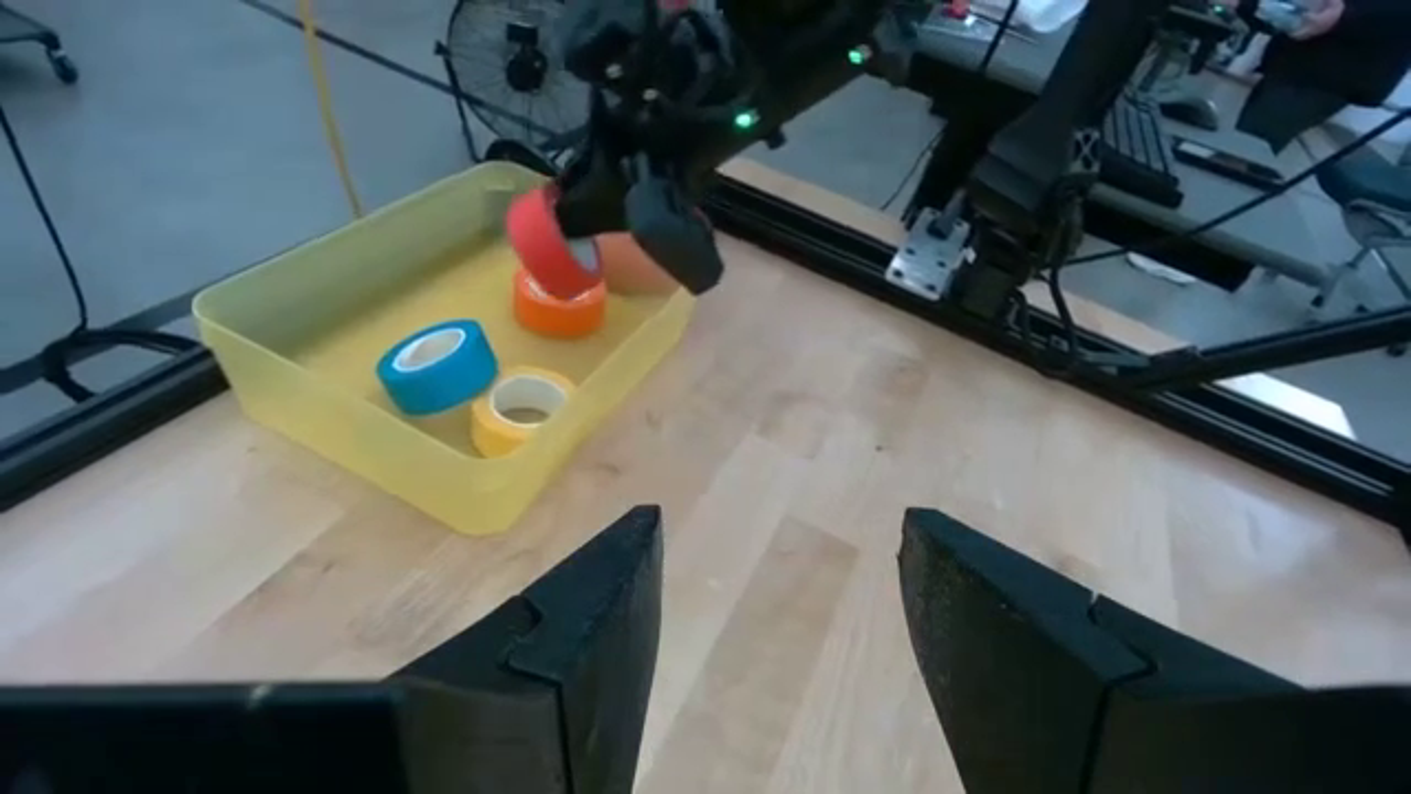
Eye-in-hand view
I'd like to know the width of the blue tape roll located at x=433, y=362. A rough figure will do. approx. 58 millimeters
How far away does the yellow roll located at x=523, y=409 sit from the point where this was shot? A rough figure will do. approx. 415 millimeters
